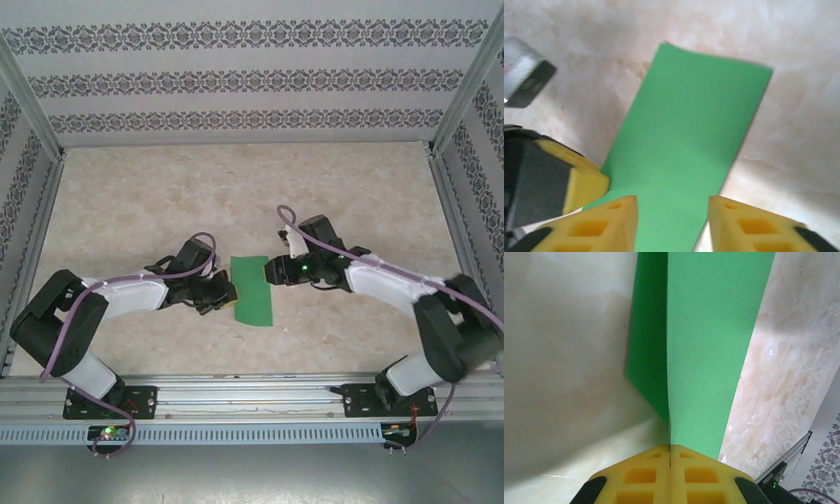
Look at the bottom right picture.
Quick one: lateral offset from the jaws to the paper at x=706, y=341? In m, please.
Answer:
Right: 0.021 meters
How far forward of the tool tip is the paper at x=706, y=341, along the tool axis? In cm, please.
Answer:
4.7 centimeters
